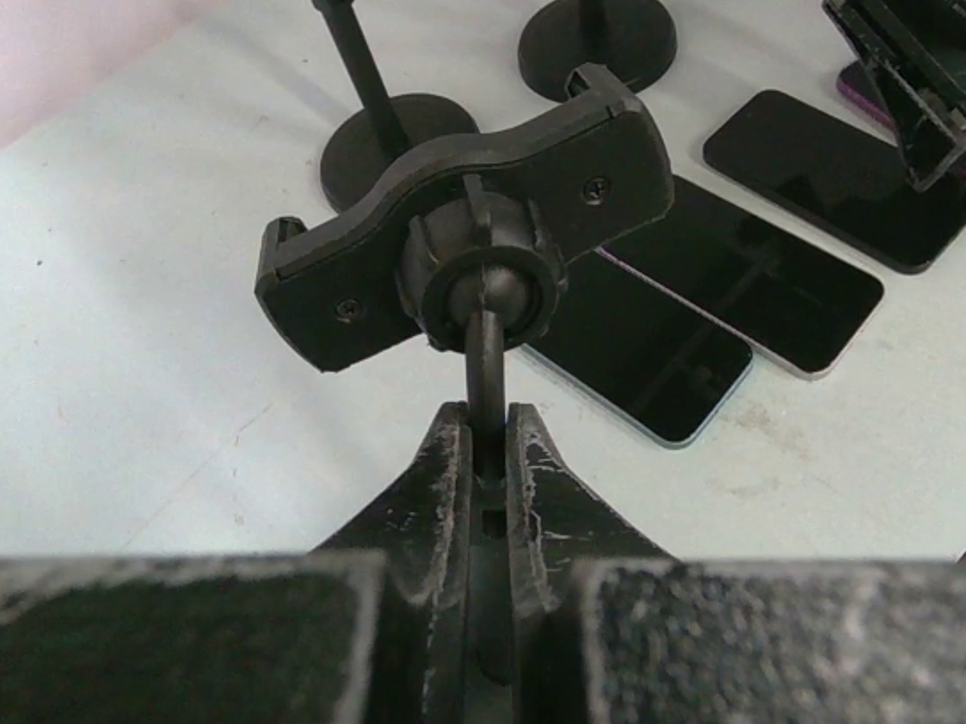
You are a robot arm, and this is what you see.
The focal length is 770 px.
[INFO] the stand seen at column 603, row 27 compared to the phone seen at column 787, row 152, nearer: the phone
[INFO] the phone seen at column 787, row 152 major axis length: 14.5 cm
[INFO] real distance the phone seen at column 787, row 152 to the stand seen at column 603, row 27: 16.5 cm
